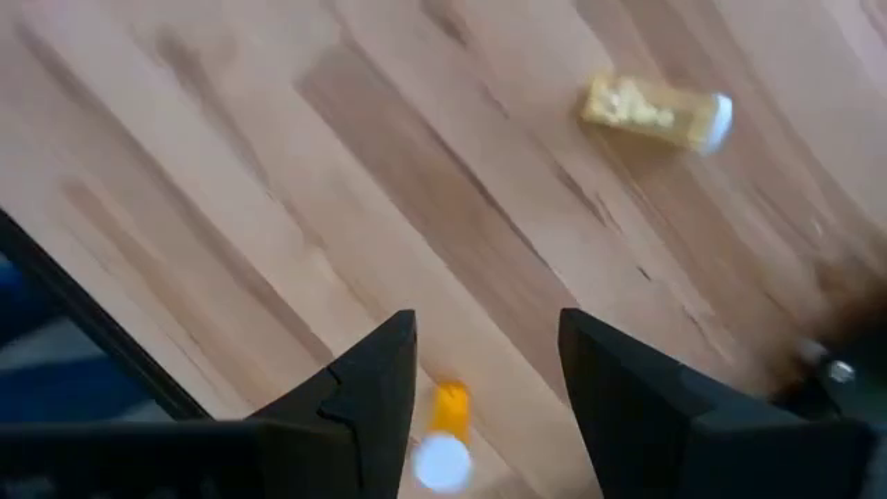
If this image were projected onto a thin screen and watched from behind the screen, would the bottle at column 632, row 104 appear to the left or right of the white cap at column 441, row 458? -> Left.
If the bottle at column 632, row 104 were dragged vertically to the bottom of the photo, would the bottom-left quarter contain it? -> No.
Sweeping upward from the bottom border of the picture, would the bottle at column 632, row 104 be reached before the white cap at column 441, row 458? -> No.
